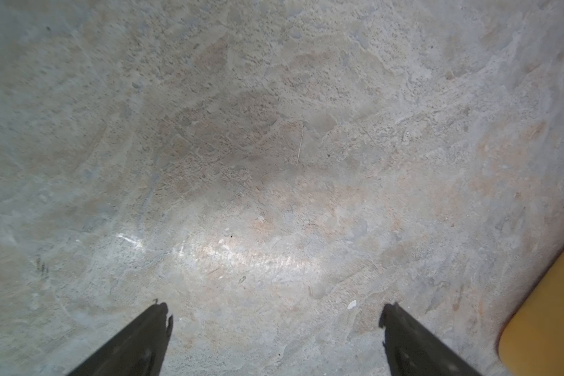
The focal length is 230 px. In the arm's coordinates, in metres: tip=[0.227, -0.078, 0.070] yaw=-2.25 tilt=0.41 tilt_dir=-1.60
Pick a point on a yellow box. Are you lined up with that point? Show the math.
Yellow box: at (542, 353)
Where the gripper would land: (247, 244)
Gap right in the picture ≈ 0.305 m
Gap up in the picture ≈ -0.151 m
Picture right, in the arm's axes = (cos(yaw), sin(yaw)) = (cos(-2.25), sin(-2.25)) = (-0.628, -0.778)
Picture up, in the arm's axes = (-sin(yaw), cos(yaw)) = (0.778, -0.628)
Move = gap right · picture right + gap up · picture up = 0.305 · (-0.628, -0.778) + (-0.151) · (0.778, -0.628) = (-0.309, -0.142) m
New position = tip + move = (0.227, -0.078) + (-0.309, -0.142) = (-0.082, -0.220) m
Length of the move = √((-0.309)² + (-0.142)²) = 0.340 m
Lined up (within 0.02 m)? 0.340 ≥ 0.02, so no
